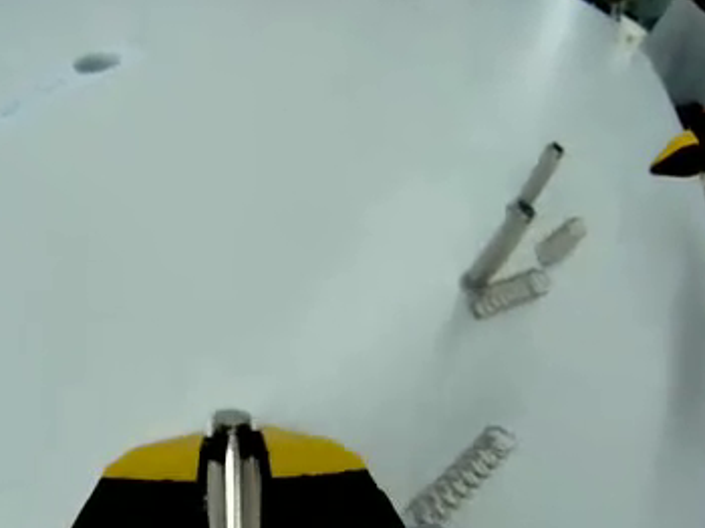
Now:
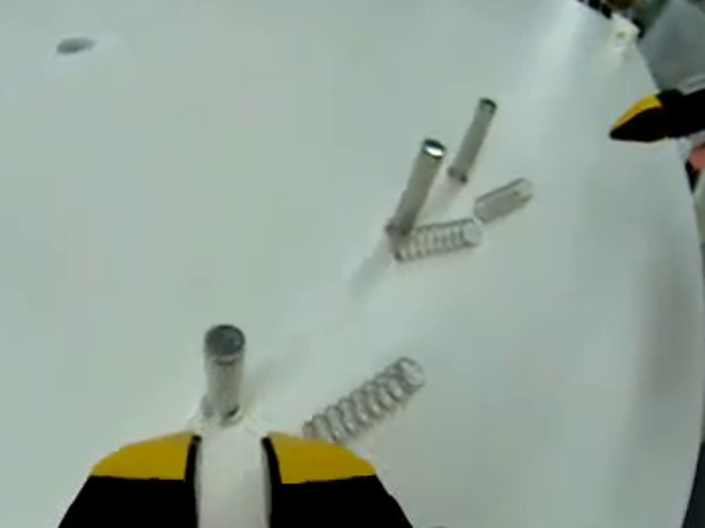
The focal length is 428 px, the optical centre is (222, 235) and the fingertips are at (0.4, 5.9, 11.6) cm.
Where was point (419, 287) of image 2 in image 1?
[497, 343]
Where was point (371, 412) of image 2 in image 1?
[469, 483]
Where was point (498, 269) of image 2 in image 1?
[561, 316]
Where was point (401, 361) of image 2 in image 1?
[492, 429]
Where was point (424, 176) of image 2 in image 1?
[510, 236]
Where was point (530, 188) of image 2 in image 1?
[583, 227]
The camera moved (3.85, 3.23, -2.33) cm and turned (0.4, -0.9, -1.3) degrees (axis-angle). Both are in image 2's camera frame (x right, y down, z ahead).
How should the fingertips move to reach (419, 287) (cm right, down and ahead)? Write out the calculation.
Same point in image 1: (497, 343)
Lens distortion: too large to triangulate
Depth ≈ 19.3 cm
Right of the camera ≈ 9.7 cm
Down from the camera ≈ 2.5 cm
Offset = (right, down, depth) - fingertips = (9.7, 2.5, 19.3) - (0.4, 5.9, 11.6) = (9.3, -3.4, 7.7) cm
Between the fingers? no
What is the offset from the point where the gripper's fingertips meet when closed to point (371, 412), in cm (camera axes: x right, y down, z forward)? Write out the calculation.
Same point in image 1: (469, 483)
Lens distortion: too large to triangulate
Depth ≈ 15.1 cm
Right of the camera ≈ 5.9 cm
Down from the camera ≈ 6.9 cm
Offset = (right, down, depth) - fingertips = (5.9, 6.9, 15.1) - (0.4, 5.9, 11.6) = (5.5, 1.0, 3.5) cm
Between the fingers? no
